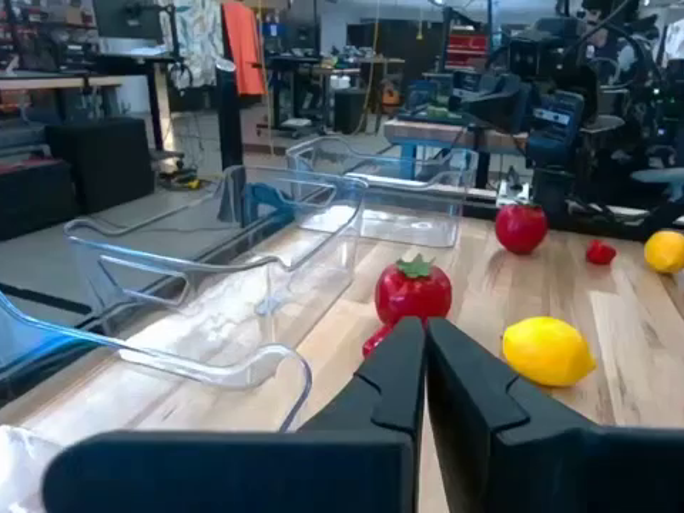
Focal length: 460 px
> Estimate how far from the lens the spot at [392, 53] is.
approx. 4.95 m
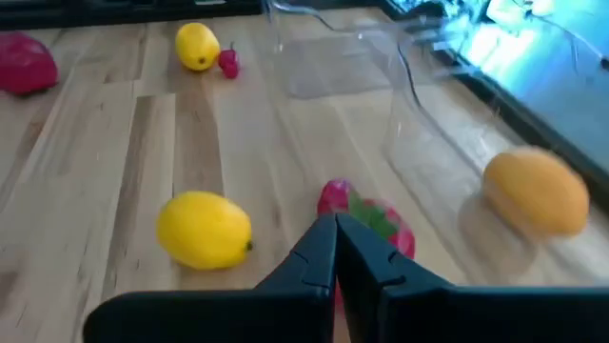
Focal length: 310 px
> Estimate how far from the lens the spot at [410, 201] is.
approx. 0.27 m
